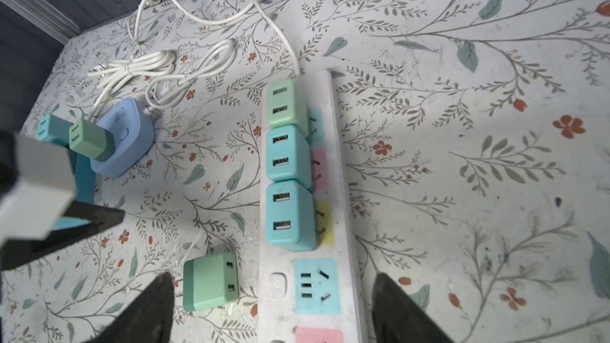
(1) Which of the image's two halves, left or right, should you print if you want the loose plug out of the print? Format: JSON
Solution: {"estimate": "right"}
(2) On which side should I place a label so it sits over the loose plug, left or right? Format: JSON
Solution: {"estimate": "left"}
